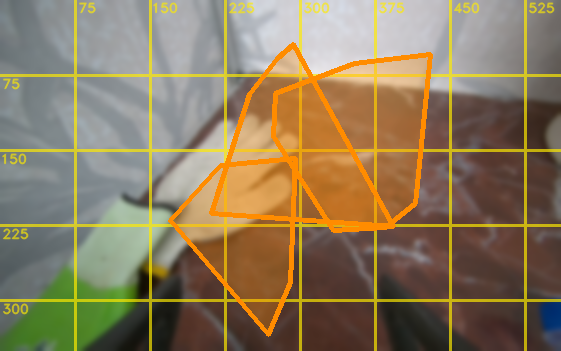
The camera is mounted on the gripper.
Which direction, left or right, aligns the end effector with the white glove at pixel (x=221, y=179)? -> left
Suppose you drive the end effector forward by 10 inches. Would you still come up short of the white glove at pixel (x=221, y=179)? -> No
